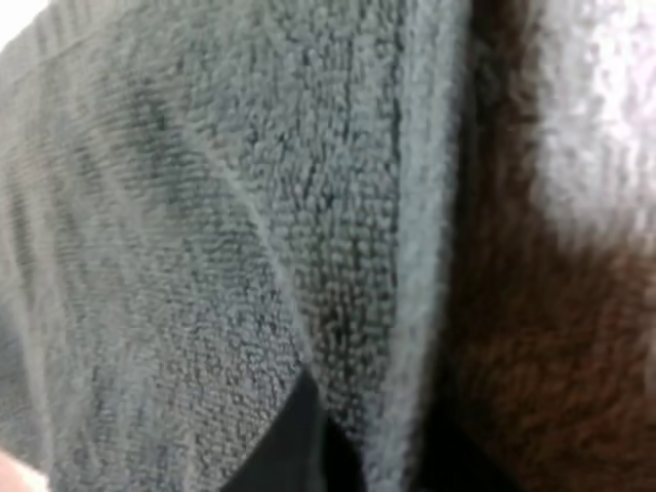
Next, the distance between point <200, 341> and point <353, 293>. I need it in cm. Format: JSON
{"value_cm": 7.2}

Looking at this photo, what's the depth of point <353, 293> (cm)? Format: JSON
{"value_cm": 10.3}

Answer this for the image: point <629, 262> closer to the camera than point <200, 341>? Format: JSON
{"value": true}

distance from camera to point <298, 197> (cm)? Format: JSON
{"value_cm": 11.3}

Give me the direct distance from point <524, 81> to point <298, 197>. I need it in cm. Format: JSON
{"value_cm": 4.4}

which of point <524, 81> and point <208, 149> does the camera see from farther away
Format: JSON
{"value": "point <208, 149>"}

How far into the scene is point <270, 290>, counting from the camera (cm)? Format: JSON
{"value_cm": 13.7}

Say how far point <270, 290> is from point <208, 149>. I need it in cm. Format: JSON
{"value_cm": 3.5}

